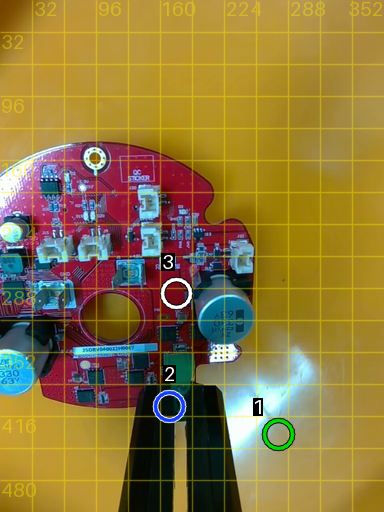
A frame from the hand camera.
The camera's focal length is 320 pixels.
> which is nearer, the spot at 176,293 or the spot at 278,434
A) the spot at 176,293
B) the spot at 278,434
A) the spot at 176,293
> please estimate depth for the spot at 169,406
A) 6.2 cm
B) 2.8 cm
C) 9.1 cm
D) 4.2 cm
C) 9.1 cm
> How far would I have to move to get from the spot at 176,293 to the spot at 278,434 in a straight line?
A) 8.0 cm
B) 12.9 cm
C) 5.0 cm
A) 8.0 cm
